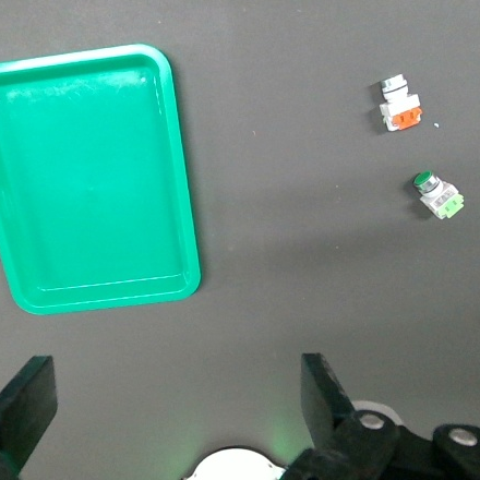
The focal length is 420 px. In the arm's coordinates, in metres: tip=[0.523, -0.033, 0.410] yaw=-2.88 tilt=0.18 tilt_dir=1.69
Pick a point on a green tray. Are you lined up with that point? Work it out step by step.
Green tray: pixel (78, 181)
Spot straight below the gripper: (205, 188)
Offset right in the picture ≈ -0.171 m
Offset up in the picture ≈ 0.013 m
Picture right, in the arm's axes = (cos(yaw), sin(yaw)) = (cos(-2.88), sin(-2.88)) = (-0.966, -0.259)
Picture up, in the arm's axes = (-sin(yaw), cos(yaw)) = (0.259, -0.966)
Move = offset right × picture right + offset up × picture up = -0.171 × (-0.966, -0.259) + 0.013 × (0.259, -0.966) = (0.169, 0.032) m
Goal = tip + move = (0.523, -0.033) + (0.169, 0.032) = (0.692, -0.001) m
Length of the move = √(0.169² + 0.032²) = 0.172 m
Lined up (within 0.02 m)? 0.172 ≥ 0.02, so no
